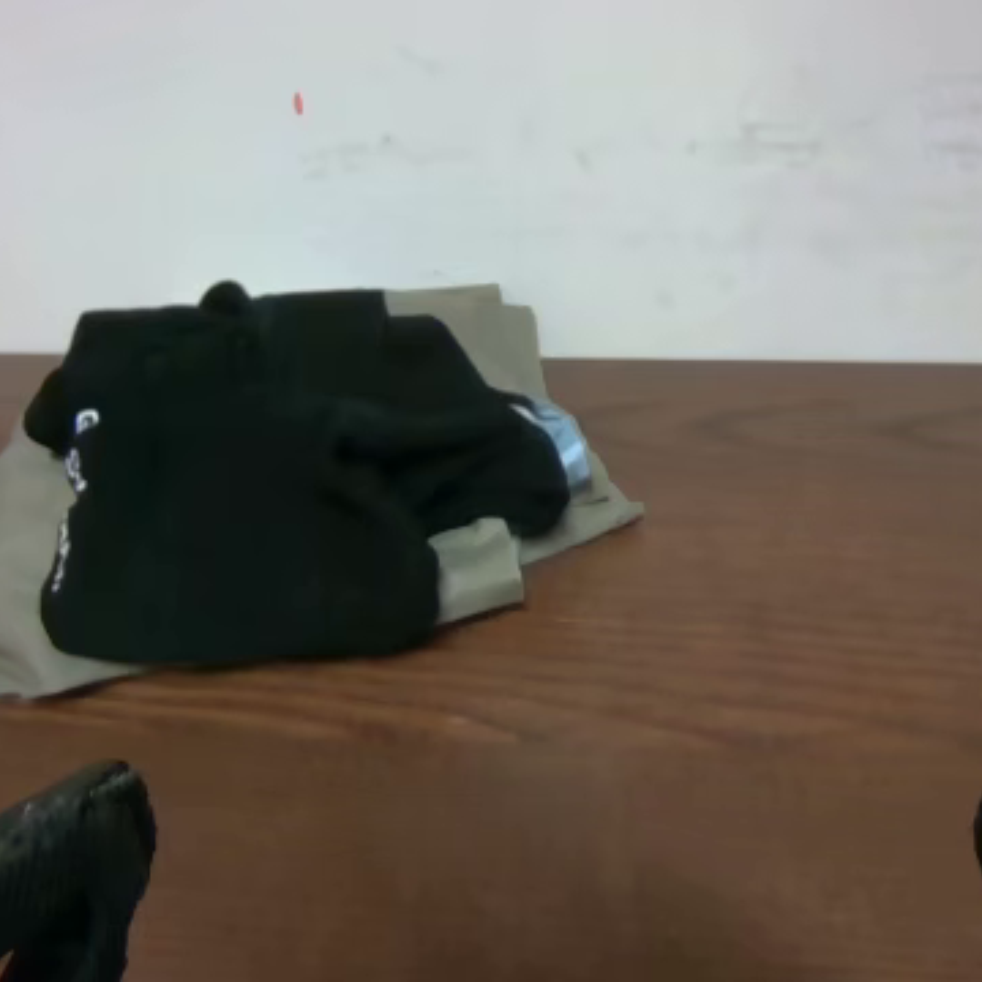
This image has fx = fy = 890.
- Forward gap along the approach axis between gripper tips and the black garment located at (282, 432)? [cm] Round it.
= 26
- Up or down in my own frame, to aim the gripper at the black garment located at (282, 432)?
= down
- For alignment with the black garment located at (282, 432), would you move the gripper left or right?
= left
